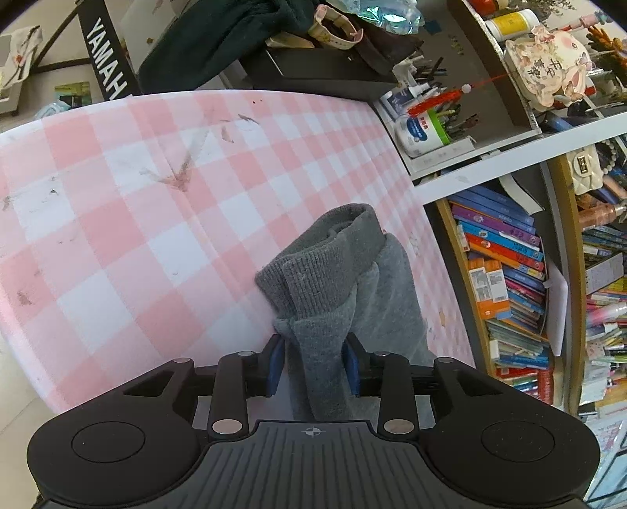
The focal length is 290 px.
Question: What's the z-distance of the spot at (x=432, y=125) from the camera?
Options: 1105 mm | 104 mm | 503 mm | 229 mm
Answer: 503 mm

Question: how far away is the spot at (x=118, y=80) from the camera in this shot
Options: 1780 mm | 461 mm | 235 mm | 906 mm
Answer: 461 mm

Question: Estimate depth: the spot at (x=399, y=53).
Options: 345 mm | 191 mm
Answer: 345 mm

